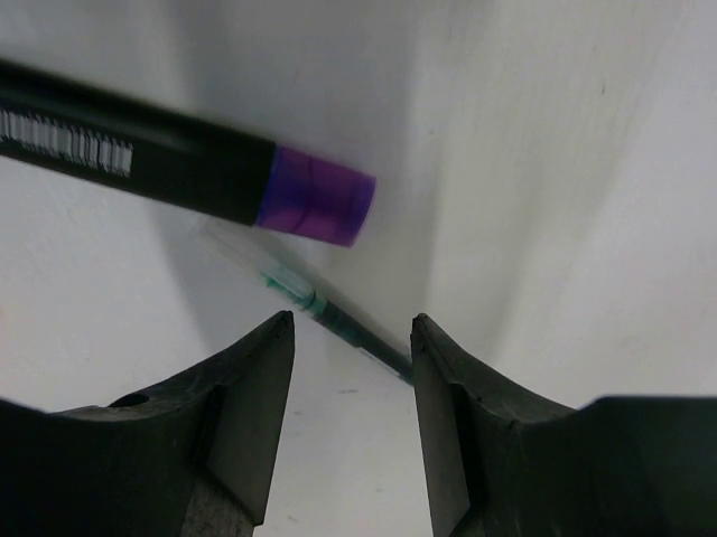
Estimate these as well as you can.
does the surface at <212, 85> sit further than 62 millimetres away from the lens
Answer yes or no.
yes
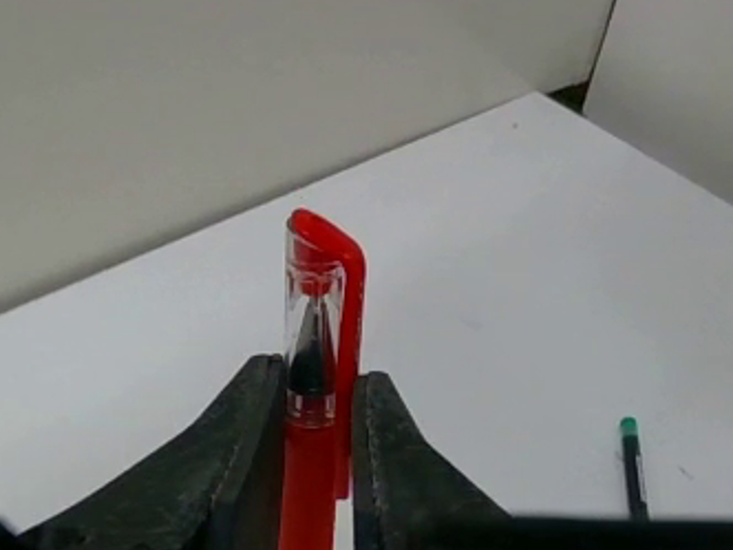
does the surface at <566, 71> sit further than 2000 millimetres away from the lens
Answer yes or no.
no
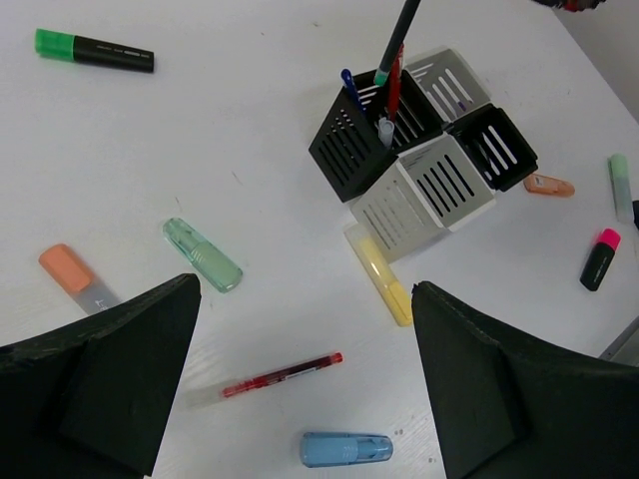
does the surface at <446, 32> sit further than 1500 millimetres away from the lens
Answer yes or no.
no
